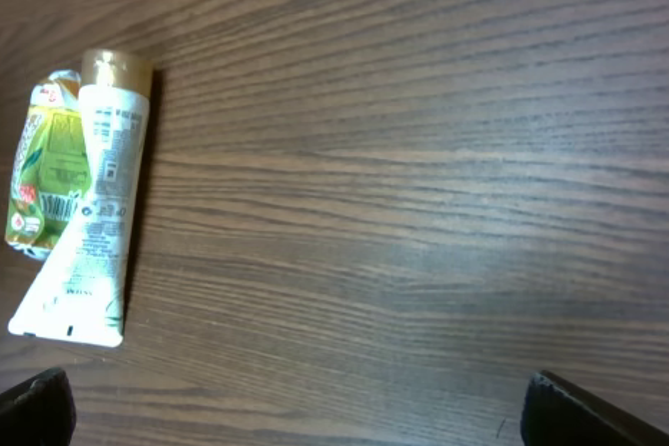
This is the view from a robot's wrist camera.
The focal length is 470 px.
Q: Determine the displacement, expressed in the gripper frame, that brings the fingertips to the gold cap. Measure in centimetres. Format: JSON Use signs: + is right and down and forward.
A: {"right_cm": -12.0, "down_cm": -3.7, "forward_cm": 25.4}
Q: how much further forward from the jaw tips to the packet at x=49, y=184
Measure in centimetres. Format: JSON
A: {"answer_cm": 25.1}
Q: Tell me which way, left or right, the TCP should go for the packet at x=49, y=184. Format: JSON
A: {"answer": "left"}
